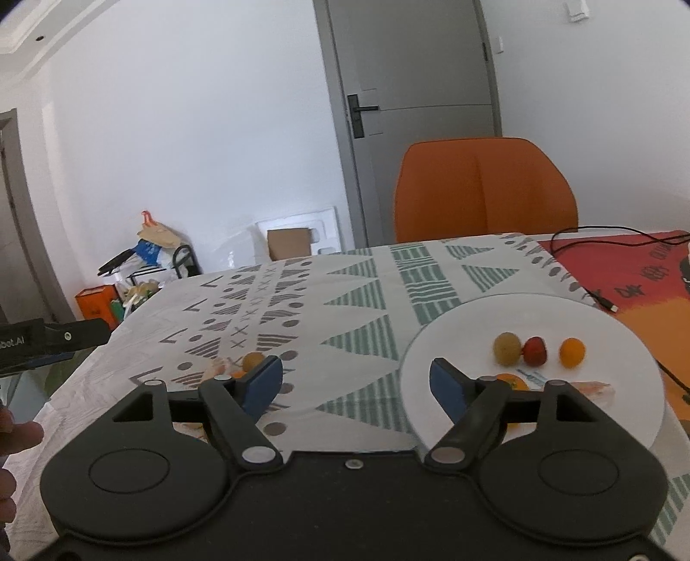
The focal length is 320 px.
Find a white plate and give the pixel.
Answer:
(453, 345)

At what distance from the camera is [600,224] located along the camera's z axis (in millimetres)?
844

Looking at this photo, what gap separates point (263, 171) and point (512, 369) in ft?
5.542

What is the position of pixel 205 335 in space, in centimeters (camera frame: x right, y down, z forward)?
(-18.5, 6.2, 36.5)

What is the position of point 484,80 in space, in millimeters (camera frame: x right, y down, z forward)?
(689, -1095, 1369)

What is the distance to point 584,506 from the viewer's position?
34mm

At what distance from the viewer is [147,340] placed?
15.30 inches

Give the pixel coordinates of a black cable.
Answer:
(603,242)

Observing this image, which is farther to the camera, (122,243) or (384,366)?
(122,243)

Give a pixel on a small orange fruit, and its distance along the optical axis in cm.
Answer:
(571, 351), 22.1 cm

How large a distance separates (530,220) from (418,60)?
118.4 cm

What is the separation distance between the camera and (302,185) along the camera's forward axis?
1681mm

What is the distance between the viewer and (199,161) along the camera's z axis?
161.2 centimetres

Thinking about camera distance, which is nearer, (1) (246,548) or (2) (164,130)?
(1) (246,548)

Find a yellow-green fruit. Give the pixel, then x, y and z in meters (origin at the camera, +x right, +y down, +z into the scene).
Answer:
[506,347], at (0.126, 0.052, 0.244)

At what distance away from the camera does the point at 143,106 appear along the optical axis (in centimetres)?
143.4

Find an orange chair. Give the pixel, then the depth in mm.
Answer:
[483,190], 748 mm

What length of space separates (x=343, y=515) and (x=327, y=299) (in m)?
0.369

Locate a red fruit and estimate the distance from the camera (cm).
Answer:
[534, 350], 23.2 cm

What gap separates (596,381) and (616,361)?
0.024 m

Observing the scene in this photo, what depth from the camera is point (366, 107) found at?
1.472 m

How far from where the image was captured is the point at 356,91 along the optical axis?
143.6cm
